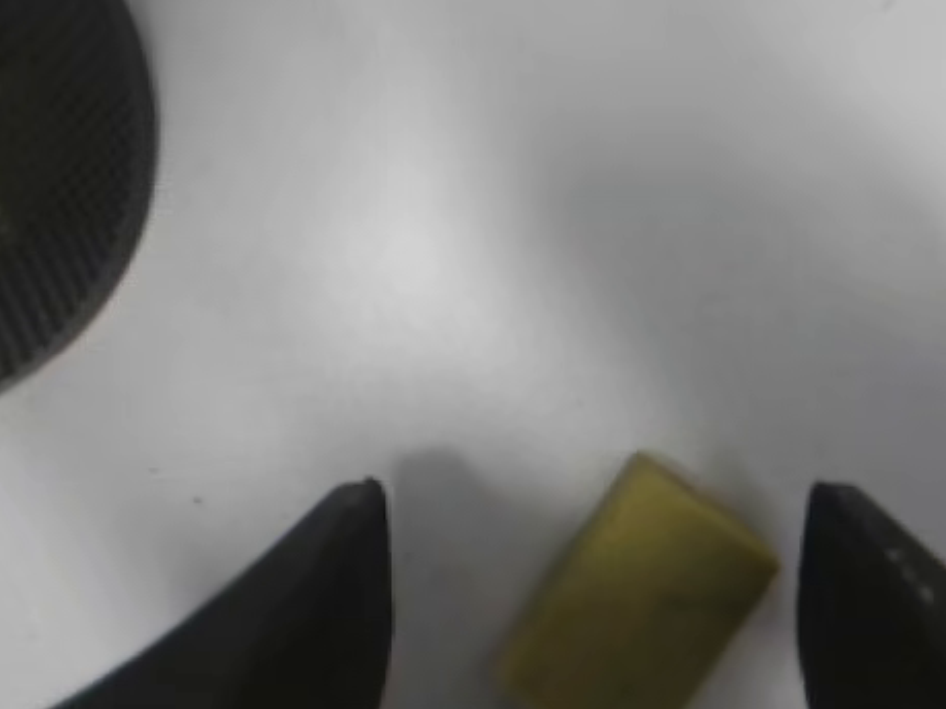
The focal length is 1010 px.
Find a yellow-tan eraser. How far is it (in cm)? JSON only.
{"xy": [637, 611], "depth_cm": 12.9}
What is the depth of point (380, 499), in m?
0.114
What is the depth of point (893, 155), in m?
0.139
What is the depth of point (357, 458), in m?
0.138
